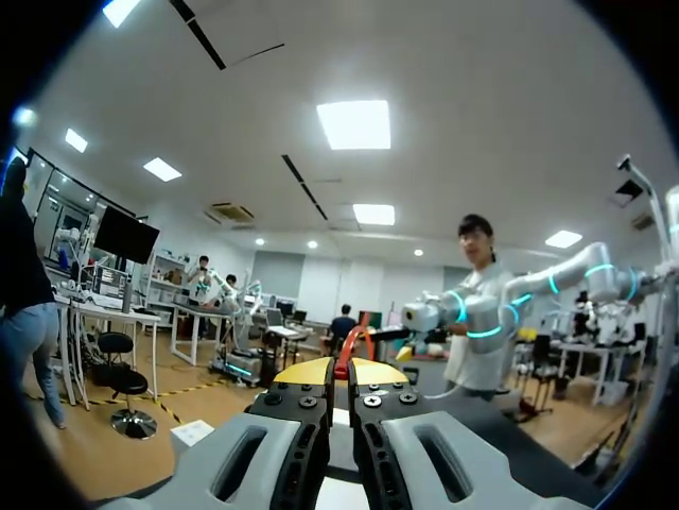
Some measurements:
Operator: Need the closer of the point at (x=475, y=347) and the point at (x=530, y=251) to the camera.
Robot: That would be the point at (x=475, y=347).
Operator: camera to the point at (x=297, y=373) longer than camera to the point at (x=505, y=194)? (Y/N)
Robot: N
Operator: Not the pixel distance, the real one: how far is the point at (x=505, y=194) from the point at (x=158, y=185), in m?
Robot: Just about 5.48 meters.
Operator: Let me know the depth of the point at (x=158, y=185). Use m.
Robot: Around 2.82 meters.
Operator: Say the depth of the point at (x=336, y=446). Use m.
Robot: I'd say 0.30 meters.
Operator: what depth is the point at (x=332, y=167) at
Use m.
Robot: Roughly 2.44 meters.
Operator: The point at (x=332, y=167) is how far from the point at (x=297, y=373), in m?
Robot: 2.63 meters
